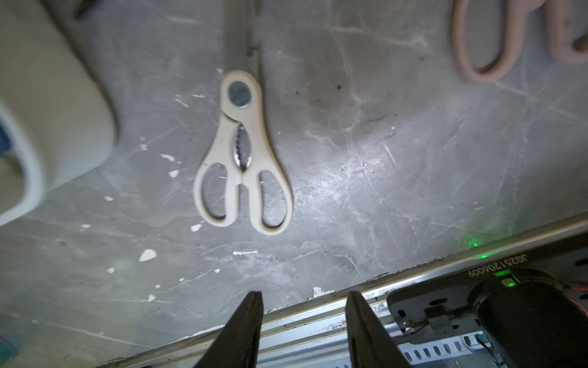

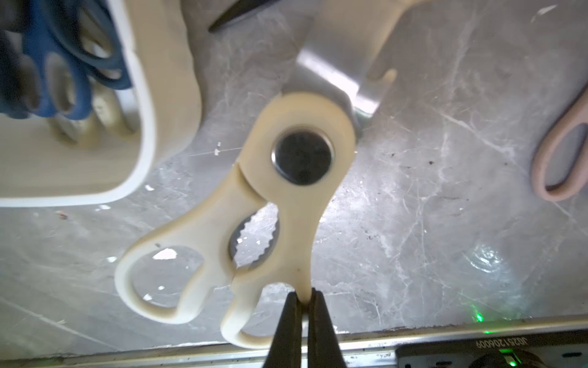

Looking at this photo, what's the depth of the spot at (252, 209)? Roughly 7.0 cm.
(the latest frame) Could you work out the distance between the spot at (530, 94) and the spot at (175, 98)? Roughly 21.5 cm.
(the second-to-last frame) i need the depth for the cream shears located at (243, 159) Roughly 17.6 cm.
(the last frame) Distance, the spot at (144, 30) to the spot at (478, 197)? Roughly 22.7 cm.
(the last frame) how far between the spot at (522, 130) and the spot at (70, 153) Roughly 31.7 cm.
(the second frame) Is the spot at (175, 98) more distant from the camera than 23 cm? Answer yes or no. No.
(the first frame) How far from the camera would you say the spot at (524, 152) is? Roughly 14.8 cm.
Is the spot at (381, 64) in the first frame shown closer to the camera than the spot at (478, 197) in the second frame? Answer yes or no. Yes.
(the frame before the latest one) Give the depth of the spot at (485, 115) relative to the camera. Roughly 14.1 cm.
